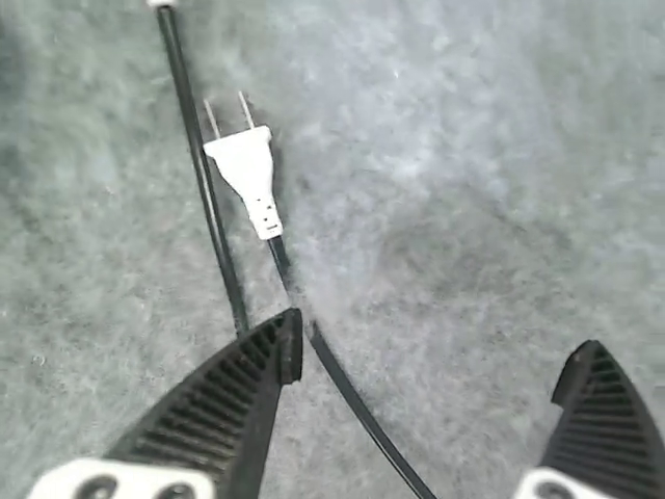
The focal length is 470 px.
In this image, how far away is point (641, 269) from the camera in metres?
0.20

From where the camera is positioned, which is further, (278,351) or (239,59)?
(239,59)

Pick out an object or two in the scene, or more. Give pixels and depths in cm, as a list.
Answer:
- loose plug [247, 160]: 16.5 cm

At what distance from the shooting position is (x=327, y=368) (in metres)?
0.19

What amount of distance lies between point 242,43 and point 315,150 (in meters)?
0.04

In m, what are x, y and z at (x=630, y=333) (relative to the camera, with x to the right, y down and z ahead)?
(0.122, 0.035, 0.199)

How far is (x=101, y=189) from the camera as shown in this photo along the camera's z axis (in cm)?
17.1

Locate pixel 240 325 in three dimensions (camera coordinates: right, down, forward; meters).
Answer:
(-0.039, 0.029, 0.181)

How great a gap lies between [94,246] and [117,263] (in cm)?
1.0

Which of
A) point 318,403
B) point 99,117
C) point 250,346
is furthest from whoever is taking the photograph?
point 318,403

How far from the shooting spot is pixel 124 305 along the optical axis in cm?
17.8

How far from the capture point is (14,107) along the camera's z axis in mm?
165

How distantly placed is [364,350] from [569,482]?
120mm

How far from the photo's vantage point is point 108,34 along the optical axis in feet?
0.54

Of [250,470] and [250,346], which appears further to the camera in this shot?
[250,346]

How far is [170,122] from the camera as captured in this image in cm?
17.1

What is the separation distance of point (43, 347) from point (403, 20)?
0.597 feet

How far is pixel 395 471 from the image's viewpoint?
197mm
